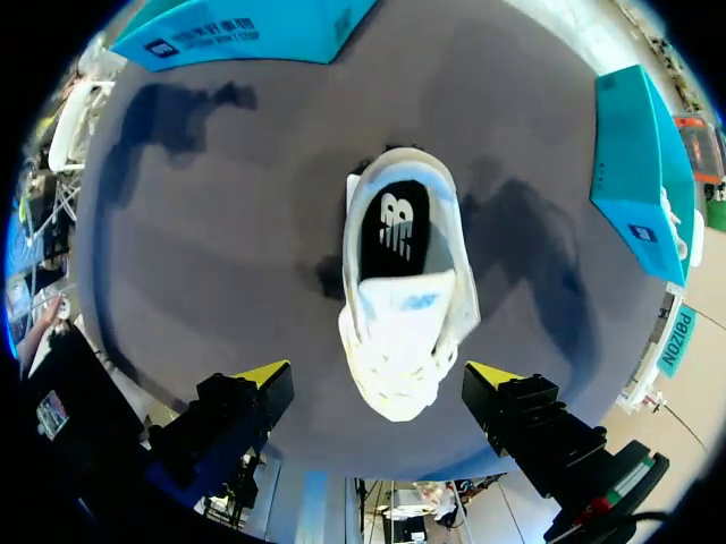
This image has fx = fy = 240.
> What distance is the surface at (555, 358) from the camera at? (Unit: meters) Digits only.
0.319
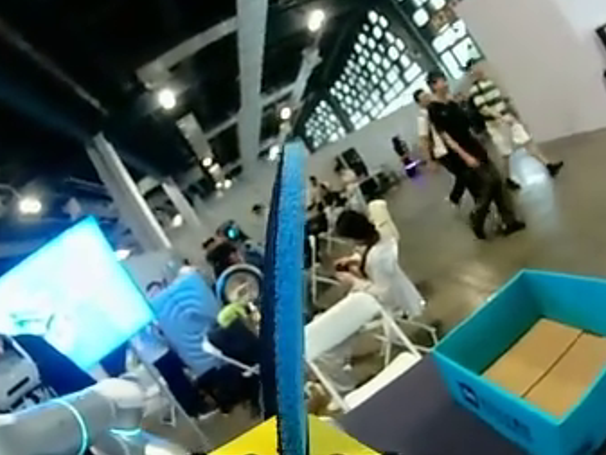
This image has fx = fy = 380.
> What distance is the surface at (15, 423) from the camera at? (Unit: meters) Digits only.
0.319
